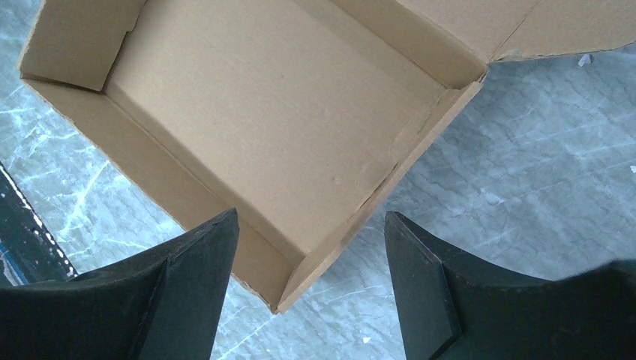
How far from the tips of my gripper is the cardboard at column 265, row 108? (in millimetres)
Roughly 136 millimeters.
